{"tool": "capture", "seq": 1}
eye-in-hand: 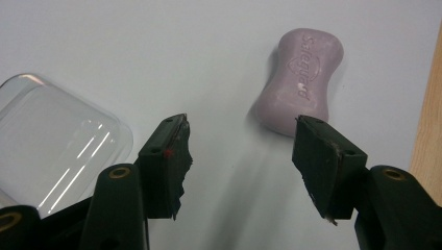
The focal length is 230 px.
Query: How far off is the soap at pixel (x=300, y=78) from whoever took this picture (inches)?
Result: 6 inches
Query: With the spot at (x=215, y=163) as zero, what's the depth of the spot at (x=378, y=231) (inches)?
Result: -4 inches
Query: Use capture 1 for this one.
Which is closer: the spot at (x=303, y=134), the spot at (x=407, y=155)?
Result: the spot at (x=303, y=134)
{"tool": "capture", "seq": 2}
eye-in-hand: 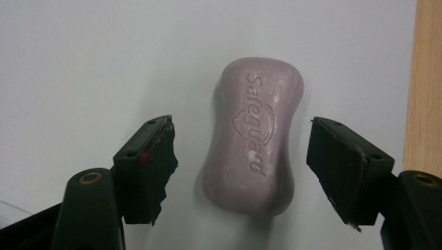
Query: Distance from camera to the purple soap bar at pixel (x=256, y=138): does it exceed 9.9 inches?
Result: no
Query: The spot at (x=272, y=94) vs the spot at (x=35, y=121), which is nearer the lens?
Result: the spot at (x=272, y=94)
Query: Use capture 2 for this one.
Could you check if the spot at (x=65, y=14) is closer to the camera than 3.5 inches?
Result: no
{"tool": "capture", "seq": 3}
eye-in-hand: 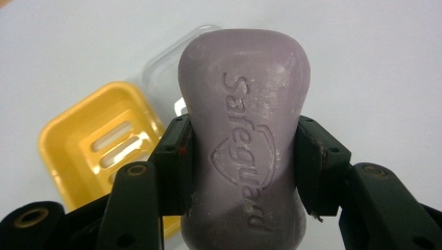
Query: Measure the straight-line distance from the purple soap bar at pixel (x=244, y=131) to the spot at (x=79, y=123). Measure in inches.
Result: 7 inches
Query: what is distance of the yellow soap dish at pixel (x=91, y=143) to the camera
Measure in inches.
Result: 8 inches
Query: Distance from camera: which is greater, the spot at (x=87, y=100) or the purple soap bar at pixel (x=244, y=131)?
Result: the spot at (x=87, y=100)
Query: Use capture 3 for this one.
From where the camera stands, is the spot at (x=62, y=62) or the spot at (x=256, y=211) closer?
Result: the spot at (x=256, y=211)
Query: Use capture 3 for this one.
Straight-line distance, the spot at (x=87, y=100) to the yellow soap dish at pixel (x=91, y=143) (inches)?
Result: 2 inches
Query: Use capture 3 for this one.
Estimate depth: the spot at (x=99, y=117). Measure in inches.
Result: 8 inches
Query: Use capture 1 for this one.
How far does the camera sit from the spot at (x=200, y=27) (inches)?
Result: 9 inches
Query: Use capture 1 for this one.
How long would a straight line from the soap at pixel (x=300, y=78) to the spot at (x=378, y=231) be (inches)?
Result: 5 inches
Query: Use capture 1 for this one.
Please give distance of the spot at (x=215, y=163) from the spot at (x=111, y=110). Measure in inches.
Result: 4 inches
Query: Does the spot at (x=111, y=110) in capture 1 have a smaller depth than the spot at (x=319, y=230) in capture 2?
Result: no
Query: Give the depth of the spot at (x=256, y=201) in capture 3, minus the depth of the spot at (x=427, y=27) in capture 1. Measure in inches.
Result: -5 inches
